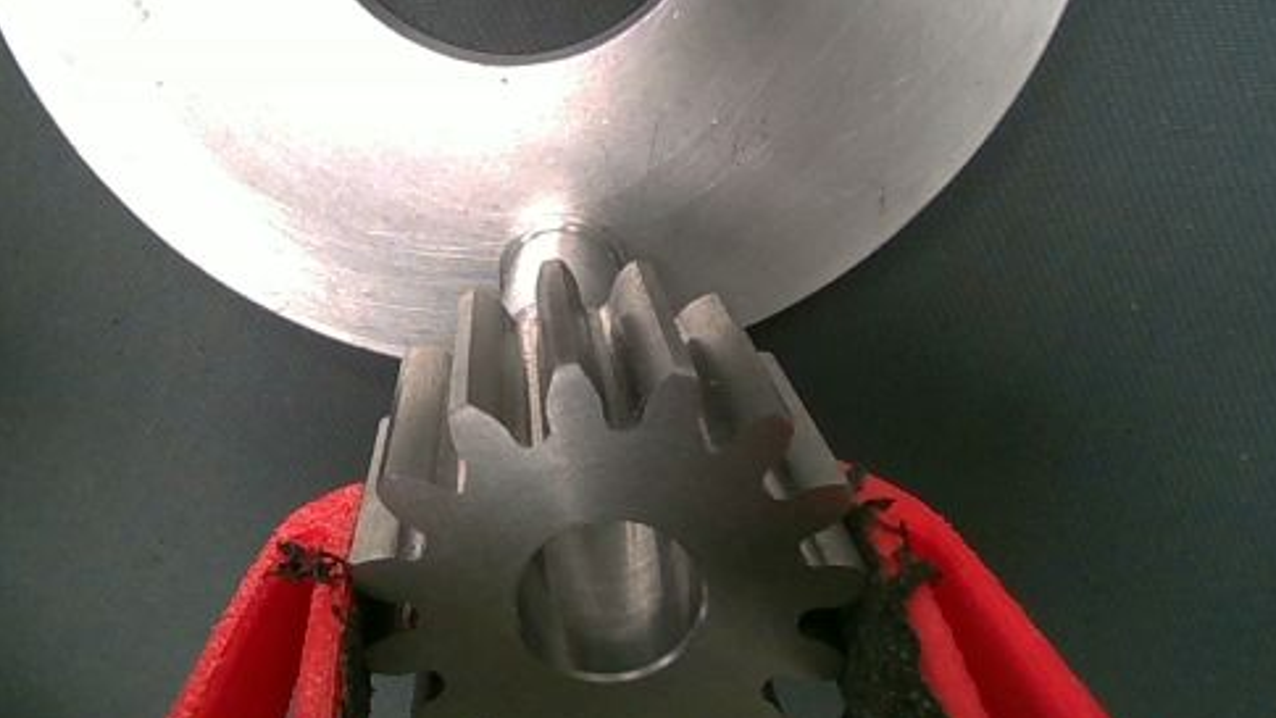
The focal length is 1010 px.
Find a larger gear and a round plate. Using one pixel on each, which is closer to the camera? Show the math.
Larger gear: at (532, 474), depth: about 7.6 cm
Round plate: at (858, 11), depth: about 12.3 cm
Depths: 7.6 < 12.3
Closer: larger gear
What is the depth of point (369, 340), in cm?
14.3
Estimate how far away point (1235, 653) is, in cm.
16.5
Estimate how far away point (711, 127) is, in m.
0.13
